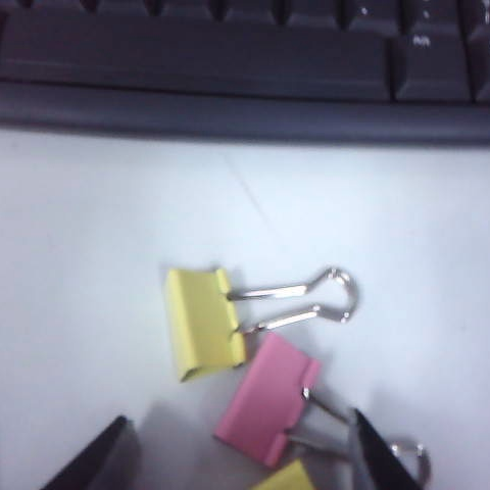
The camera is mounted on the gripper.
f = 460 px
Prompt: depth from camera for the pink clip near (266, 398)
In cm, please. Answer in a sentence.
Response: Seen from the camera, the pink clip near (266, 398) lies at a depth of 8.9 centimetres.

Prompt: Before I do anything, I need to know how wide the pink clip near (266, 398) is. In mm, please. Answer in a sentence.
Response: The width of the pink clip near (266, 398) is 13 millimetres.

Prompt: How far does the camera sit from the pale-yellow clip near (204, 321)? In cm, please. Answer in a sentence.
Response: The depth of the pale-yellow clip near (204, 321) is 9.5 centimetres.

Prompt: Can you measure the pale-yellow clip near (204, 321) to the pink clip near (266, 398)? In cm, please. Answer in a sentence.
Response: The Euclidean distance from the pale-yellow clip near (204, 321) to the pink clip near (266, 398) measures 2.0 centimetres.

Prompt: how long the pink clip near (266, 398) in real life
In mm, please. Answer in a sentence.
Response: The overall length of the pink clip near (266, 398) works out to 21 millimetres.

